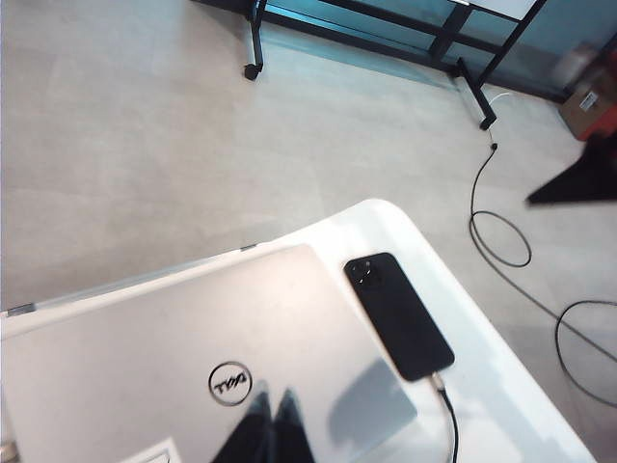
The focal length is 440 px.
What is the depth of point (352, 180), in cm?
170.9
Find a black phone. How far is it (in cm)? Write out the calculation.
Pixel: (397, 314)
Edges: (366, 255), (432, 374)
Size in the image = √((432 - 366)² + (374 - 255)²) = 136 px
Physical size ≈ 16.2 cm
Distance from the camera = focal length · physical size / size in the image = 440 · 16.2 / 136 = 52.4 cm
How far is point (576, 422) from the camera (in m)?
1.41
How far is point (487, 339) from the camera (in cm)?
57.0
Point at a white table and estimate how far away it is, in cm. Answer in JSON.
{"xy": [500, 406], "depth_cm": 51.6}
